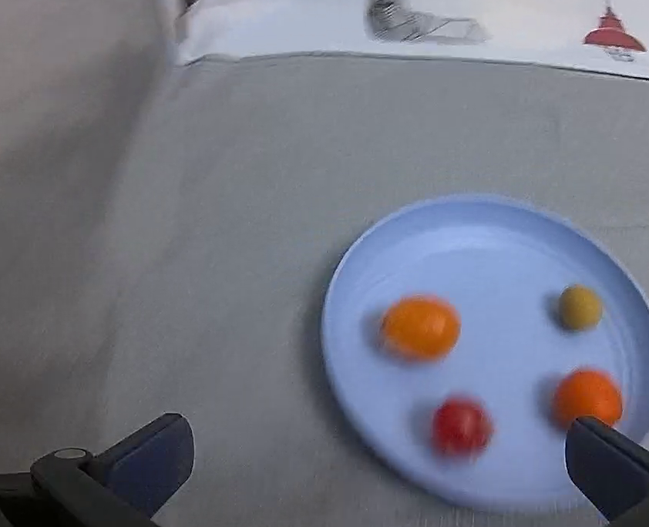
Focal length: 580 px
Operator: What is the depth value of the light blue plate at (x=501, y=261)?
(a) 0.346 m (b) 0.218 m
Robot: a
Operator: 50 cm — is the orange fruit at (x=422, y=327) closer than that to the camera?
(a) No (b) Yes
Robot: b
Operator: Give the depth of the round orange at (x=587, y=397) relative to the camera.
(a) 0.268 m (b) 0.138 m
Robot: a
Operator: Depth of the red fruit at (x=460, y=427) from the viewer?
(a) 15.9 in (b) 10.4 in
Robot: b
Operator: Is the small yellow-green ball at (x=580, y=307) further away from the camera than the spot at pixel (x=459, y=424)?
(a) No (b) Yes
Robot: b
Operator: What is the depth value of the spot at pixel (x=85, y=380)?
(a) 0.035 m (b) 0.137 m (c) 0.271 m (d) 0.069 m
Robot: c
